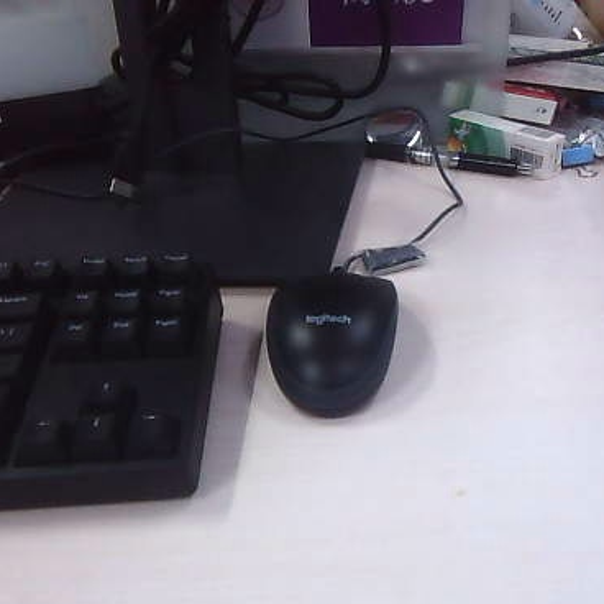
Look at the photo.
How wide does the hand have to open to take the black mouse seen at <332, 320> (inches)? Probably around 2.3 in.
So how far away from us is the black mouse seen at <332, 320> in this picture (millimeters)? Its depth is about 329 mm.
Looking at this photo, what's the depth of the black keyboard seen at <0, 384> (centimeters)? Around 29.9 cm.
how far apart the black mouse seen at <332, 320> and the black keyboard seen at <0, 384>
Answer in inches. Around 5.4 in.
